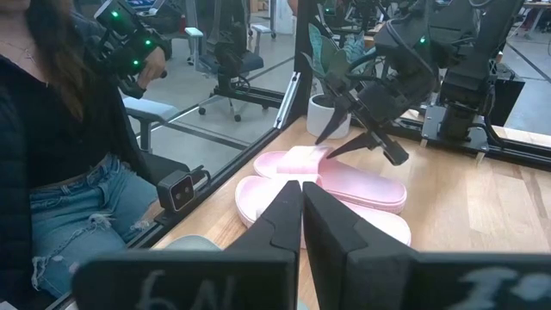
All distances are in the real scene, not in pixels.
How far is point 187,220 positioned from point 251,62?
2306 mm

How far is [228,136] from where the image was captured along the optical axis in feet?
7.873

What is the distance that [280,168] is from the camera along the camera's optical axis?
449mm

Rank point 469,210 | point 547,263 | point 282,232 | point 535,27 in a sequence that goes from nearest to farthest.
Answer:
point 547,263 → point 282,232 → point 469,210 → point 535,27

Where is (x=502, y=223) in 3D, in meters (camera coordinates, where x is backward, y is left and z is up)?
(-0.415, -0.345, -0.104)

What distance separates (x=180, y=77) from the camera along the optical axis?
3762 mm

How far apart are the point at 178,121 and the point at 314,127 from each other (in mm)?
2240

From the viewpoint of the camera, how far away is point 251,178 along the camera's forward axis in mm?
447

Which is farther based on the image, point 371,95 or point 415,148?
point 415,148

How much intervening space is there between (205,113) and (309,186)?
2.834 m

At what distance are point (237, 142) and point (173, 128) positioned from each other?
0.659 meters

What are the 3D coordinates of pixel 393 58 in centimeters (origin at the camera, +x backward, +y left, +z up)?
(-38.2, -16.5, 13.3)

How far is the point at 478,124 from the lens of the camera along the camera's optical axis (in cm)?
58.7

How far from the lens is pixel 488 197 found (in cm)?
46.4

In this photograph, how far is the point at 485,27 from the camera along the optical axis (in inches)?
19.36

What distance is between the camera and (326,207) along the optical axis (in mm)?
83

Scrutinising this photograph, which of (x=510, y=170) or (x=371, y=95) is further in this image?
(x=510, y=170)
